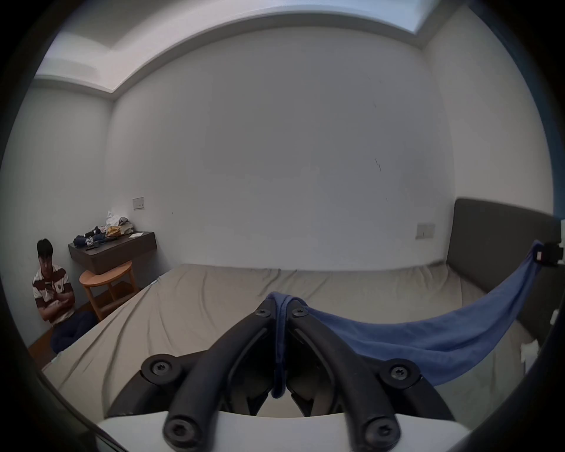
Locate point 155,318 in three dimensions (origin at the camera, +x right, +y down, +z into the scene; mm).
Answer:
(-559, 405, 524)

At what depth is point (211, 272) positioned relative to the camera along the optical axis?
3.280 ft

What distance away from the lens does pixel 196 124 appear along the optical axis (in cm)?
89.7

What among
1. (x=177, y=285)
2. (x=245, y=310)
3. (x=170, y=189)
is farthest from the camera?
(x=170, y=189)

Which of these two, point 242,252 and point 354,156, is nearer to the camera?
point 354,156

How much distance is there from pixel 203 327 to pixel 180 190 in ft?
2.924

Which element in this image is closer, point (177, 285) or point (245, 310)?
point (245, 310)

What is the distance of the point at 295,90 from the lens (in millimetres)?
785

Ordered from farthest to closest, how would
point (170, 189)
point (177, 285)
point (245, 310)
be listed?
point (170, 189) > point (177, 285) > point (245, 310)

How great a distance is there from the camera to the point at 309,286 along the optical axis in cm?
83.0

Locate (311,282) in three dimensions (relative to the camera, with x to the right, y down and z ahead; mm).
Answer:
(153, 300, 866)

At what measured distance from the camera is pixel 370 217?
2.902ft

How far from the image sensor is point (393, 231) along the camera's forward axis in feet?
2.883

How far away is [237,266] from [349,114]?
1.174 metres

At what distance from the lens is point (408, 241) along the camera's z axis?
87.6 cm

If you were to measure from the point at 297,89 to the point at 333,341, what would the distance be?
3.713 feet

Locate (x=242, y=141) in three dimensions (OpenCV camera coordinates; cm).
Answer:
(-23.5, -50.1, 89.0)

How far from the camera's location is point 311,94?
777 mm

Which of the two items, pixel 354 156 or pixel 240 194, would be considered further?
pixel 240 194

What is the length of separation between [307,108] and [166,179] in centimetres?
106.8

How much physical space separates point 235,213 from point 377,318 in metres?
0.917

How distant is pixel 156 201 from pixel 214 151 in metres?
0.627

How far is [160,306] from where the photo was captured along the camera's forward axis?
0.615m
